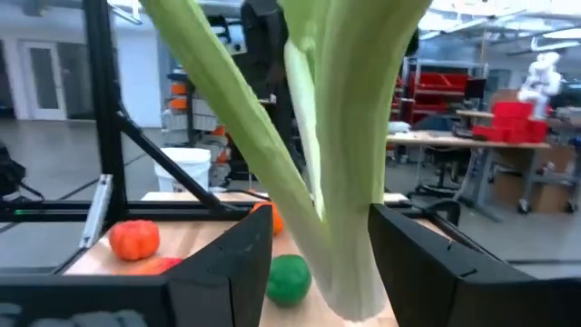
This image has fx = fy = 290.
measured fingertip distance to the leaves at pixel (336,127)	3.3 cm
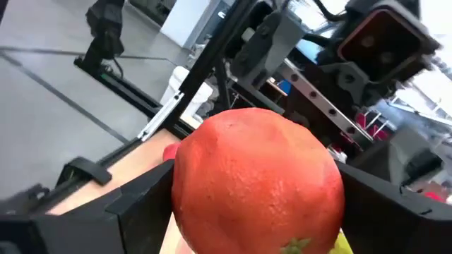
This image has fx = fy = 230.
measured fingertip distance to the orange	4.2 cm
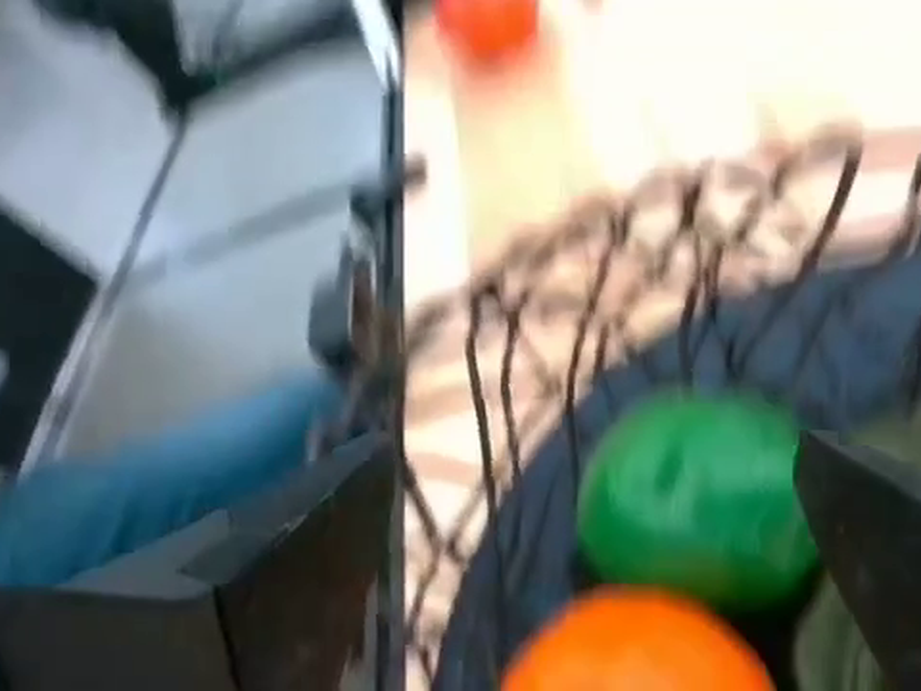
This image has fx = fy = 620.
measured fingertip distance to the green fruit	7.3 cm
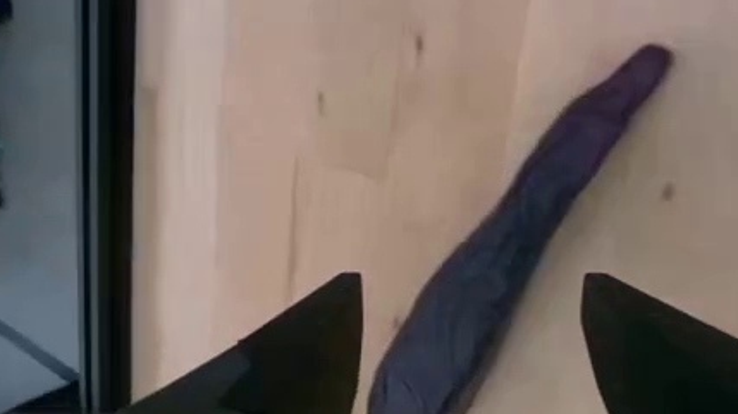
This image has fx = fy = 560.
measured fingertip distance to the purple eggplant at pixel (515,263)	7.0 cm
